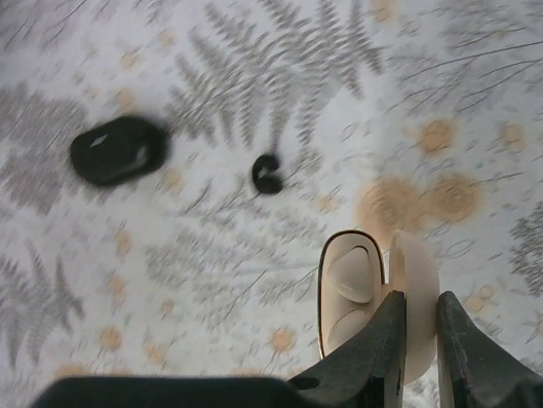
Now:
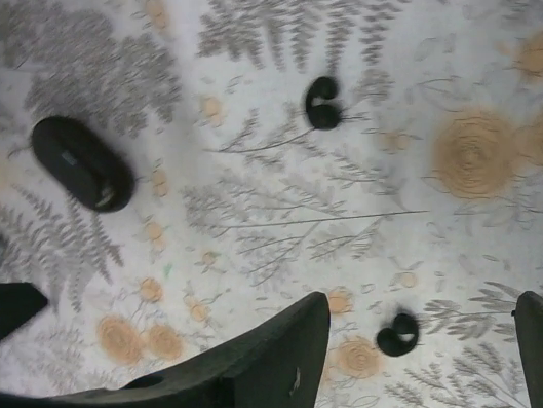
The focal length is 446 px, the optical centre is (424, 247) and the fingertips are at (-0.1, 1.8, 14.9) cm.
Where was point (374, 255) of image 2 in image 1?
[311, 298]
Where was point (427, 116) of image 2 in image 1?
[352, 183]
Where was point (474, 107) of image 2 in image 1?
[388, 176]
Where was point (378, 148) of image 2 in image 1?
[313, 209]
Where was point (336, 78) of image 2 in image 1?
[277, 155]
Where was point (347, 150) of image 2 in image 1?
[287, 212]
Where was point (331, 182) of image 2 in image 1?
[274, 238]
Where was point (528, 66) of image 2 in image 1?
[426, 145]
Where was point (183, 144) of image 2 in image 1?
[146, 208]
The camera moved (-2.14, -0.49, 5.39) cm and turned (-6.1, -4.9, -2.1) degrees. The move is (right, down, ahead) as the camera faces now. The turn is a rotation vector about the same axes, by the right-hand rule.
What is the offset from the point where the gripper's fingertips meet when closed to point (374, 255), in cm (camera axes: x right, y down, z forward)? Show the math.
Same point in image 1: (311, 298)
Lens distortion: small
With the camera's turn undone = (311, 298) rotated by (6.1, 4.9, 2.1) degrees = (351, 246)
Disparity in x = 351 - 374 = -23 px
Pixels from centre = 351 - 424 = -73 px
Depth = (focal length * move right - pixels from centre * move ahead) / disparity = (446 * (-2.14) - (-73) * 5.39) / (-23) = (-954.44 - (-393.47)) / (-23) = -560.97 / (-23) = 24.4 cm
Right of the camera = (x - centre x) * depth / focal length = (374 - 424) * 24.4 / 446 = -2.7 cm
Down from the camera = (y - centre y) * depth / focal length = (255 - 247) * 24.4 / 446 = 0.4 cm
From the fingertips = (right, down, depth) - fingertips = (-2.7, 0.4, 24.4) - (-0.1, 1.8, 14.9) = (-2.6, -1.4, 9.5) cm
Is that point where the fingertips would close? no
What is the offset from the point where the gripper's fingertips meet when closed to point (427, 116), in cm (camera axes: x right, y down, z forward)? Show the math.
Same point in image 1: (352, 183)
Lens distortion: small
With the camera's turn undone = (352, 183) rotated by (6.1, 4.9, 2.1) degrees = (393, 133)
Disparity in x = 393 - 427 = -34 px
Pixels from centre = 393 - 424 = -31 px
Depth = (focal length * move right - pixels from centre * move ahead) / disparity = (446 * (-2.14) - (-31) * 5.39) / (-34) = (-954.44 - (-167.09)) / (-34) = -787.35 / (-34) = 23.2 cm
Right of the camera = (x - centre x) * depth / focal length = (427 - 424) * 23.2 / 446 = 0.2 cm
Down from the camera = (y - centre y) * depth / focal length = (116 - 247) * 23.2 / 446 = -6.8 cm
From the fingertips = (right, down, depth) - fingertips = (0.2, -6.8, 23.2) - (-0.1, 1.8, 14.9) = (0.3, -8.6, 8.3) cm
Is that point where the fingertips would close? no
